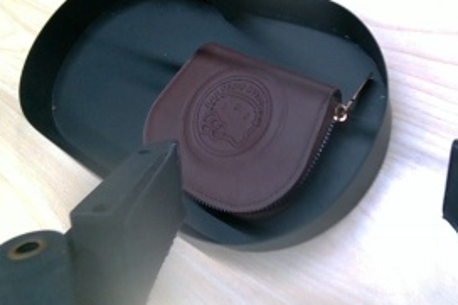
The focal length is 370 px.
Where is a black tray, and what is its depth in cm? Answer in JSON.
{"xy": [122, 36], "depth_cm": 30.8}
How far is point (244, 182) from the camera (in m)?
0.185
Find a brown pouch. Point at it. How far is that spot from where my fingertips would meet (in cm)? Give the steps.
Where the fingertips would meet: pixel (309, 159), depth ≈ 11.2 cm
Brown pouch: pixel (248, 115), depth ≈ 19.8 cm
Ahead = object depth - fingertip depth = 19.8 - 11.2 = 8.6 cm
Right of the fingertips ≈ -2.6 cm
Down from the fingertips ≈ -1.9 cm
Total distance = √(ahead² + right² + down²) = √(8.6² + (-2.6)² + (-1.9)²) = 9.2 cm
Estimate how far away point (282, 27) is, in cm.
24.9
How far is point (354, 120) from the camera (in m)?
0.204
